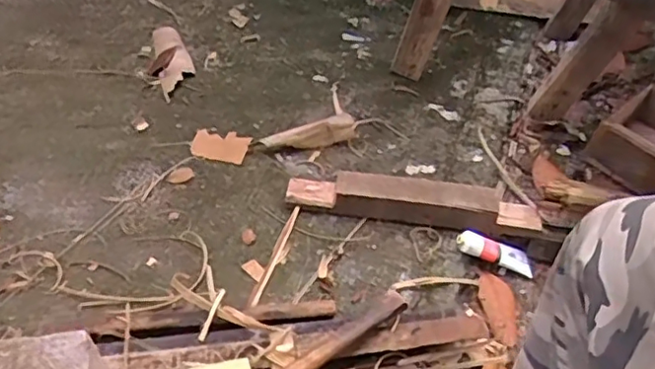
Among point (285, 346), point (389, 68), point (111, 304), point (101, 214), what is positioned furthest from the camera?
point (389, 68)

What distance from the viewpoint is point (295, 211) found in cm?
94.7

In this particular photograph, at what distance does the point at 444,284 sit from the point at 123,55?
76.1 cm

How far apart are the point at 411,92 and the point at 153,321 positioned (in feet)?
2.248

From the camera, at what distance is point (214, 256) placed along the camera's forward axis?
87.9 centimetres

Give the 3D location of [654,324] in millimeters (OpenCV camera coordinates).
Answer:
(197, 84, 360)

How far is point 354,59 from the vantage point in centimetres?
123.6

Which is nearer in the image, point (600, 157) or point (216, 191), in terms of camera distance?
point (216, 191)

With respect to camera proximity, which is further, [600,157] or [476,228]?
[600,157]

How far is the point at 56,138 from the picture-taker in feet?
3.343

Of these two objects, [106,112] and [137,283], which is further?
[106,112]

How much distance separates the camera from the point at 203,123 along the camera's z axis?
42.24 inches

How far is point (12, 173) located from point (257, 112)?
417 mm

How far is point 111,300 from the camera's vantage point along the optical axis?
80.6 cm

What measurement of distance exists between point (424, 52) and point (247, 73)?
34.8cm

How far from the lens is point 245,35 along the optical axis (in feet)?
4.124

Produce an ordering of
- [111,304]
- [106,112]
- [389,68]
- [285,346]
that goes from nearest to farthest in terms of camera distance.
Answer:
1. [285,346]
2. [111,304]
3. [106,112]
4. [389,68]

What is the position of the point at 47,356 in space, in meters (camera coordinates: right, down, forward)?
(-0.114, 0.070, 0.245)

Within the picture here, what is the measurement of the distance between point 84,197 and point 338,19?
0.701m

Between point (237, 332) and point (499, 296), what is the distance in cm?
39.7

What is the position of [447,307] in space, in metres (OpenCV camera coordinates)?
(0.172, 0.176, 0.858)

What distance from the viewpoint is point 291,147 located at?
3.397ft

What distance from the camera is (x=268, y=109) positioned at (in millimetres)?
1108
